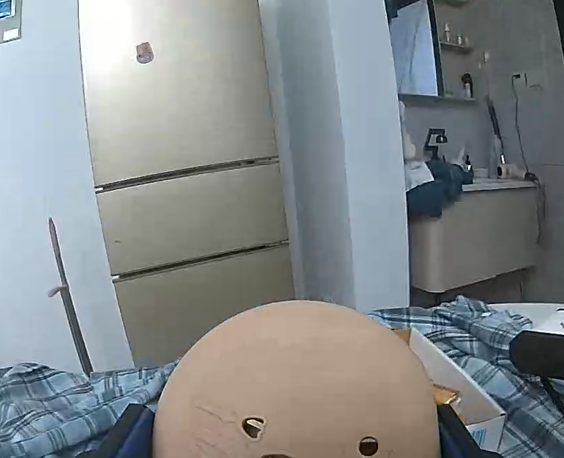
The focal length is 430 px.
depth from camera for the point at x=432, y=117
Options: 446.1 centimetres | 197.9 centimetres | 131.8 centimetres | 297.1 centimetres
197.9 centimetres
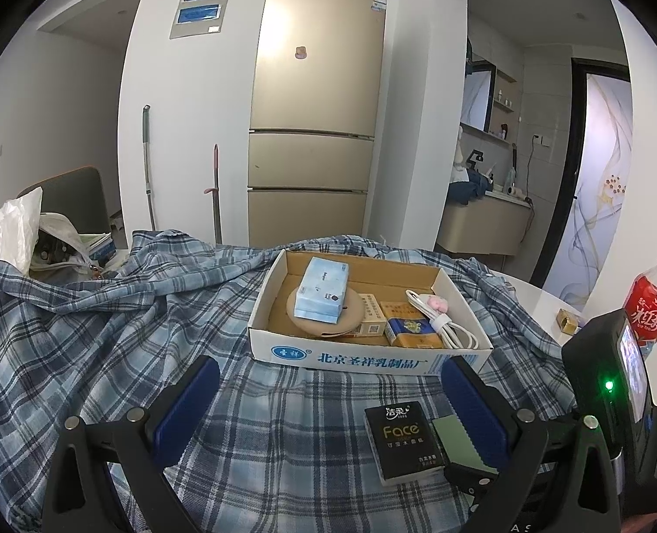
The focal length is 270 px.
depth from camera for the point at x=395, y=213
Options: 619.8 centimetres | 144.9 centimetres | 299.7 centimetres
144.9 centimetres
